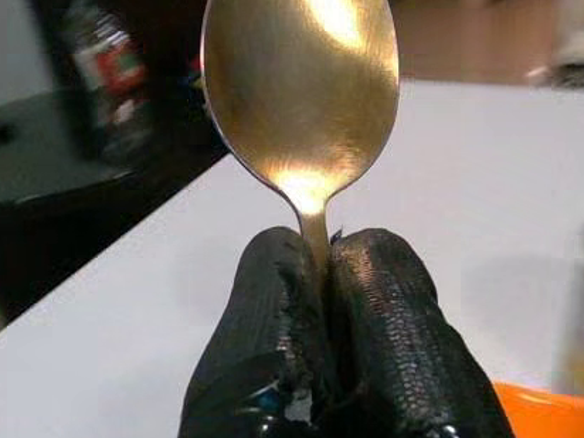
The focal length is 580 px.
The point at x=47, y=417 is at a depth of 284 millimeters.
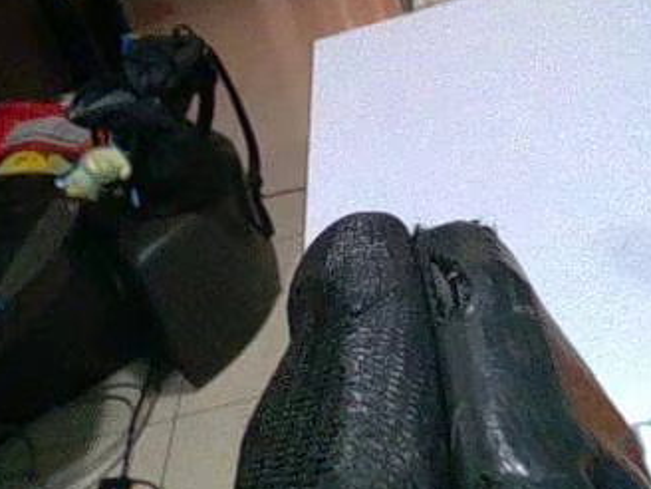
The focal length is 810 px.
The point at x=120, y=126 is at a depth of 1284 millimeters.
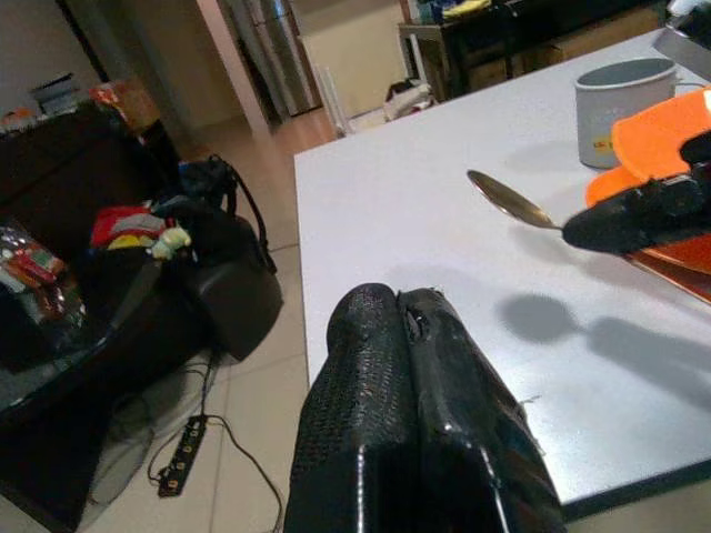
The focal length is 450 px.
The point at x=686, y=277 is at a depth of 266 millimeters.
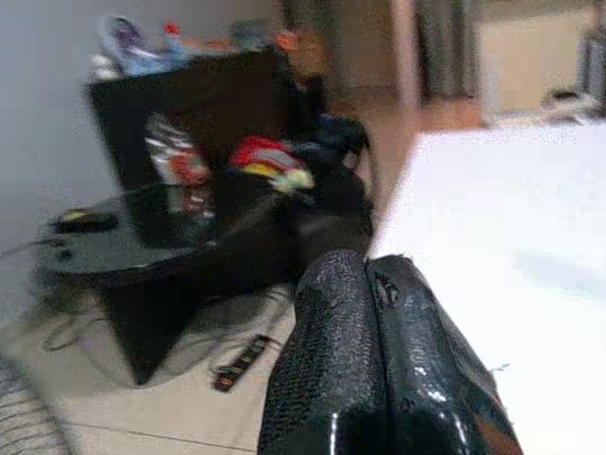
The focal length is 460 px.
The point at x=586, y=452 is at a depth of 236 millimeters.
